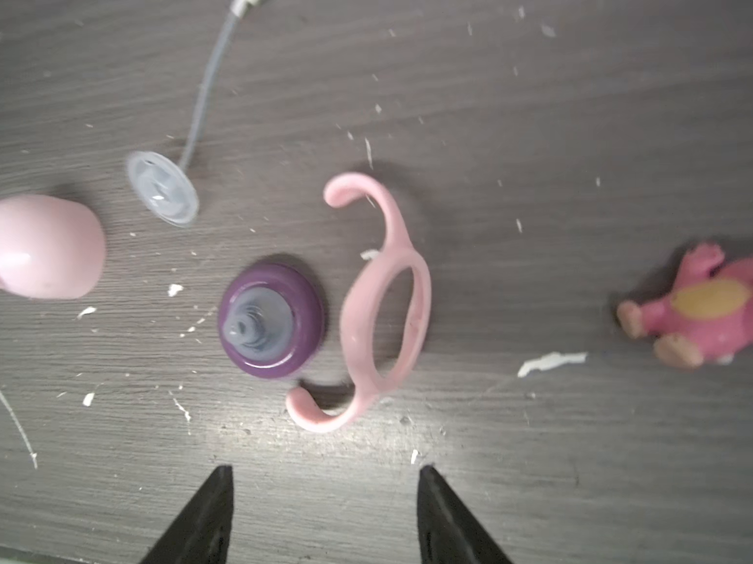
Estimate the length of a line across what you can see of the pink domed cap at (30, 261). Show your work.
True size: about 6.3 cm
Edge pixels: (30, 194), (30, 298)
Size in the image = 298 - 194 = 104 px
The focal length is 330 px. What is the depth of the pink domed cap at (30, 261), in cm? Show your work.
Distance from the camera = focal length * true size / size in the image = 330 * 6.3 / 104 = 20.0 cm
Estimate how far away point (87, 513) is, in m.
0.246
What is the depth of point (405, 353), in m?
0.186
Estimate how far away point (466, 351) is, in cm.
18.5
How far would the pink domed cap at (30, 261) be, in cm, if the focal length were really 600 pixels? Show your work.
Distance from the camera = focal length * true size / size in the image = 600 * 6.3 / 104 = 36.3 cm
